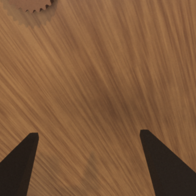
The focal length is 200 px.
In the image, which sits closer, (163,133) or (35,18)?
(35,18)

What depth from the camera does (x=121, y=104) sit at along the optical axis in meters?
0.247

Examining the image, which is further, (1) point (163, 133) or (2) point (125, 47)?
(1) point (163, 133)

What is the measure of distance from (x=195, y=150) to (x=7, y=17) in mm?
303

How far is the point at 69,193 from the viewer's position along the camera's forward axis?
0.362 m

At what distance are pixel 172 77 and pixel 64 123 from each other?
0.146 meters

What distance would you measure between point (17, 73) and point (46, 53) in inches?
1.67

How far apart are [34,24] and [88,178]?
0.259 m

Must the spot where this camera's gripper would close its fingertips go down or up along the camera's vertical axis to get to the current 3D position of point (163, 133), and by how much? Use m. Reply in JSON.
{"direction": "down", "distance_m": 0.028}

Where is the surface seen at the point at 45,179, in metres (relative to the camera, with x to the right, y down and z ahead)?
(-0.090, 0.138, 0.334)

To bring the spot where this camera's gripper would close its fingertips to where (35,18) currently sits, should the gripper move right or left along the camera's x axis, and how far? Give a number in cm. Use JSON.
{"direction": "left", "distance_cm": 5.4}

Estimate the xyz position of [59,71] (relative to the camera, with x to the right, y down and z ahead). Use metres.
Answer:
(-0.043, -0.029, 0.218)

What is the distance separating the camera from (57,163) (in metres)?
0.310

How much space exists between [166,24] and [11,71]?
6.66 inches

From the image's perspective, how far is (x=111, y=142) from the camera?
0.938 ft

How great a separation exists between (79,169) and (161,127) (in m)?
0.150

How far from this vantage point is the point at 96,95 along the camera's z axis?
238 millimetres

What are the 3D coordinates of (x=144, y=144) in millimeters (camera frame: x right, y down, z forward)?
(28, 28, 118)

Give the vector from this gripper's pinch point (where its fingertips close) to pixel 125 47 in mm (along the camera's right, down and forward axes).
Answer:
(34, -75, 77)

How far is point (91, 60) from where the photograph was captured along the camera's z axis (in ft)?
0.693

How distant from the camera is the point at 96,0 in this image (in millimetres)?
178

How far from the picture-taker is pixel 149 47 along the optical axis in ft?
0.673

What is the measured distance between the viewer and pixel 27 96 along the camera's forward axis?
0.774ft
